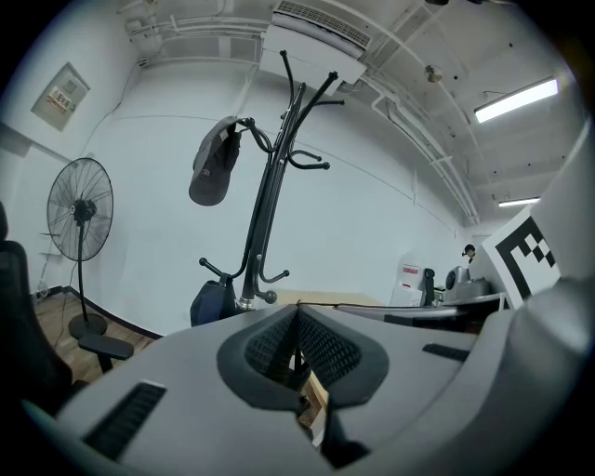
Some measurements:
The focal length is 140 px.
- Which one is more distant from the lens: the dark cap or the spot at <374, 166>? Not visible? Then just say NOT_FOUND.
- the spot at <374, 166>
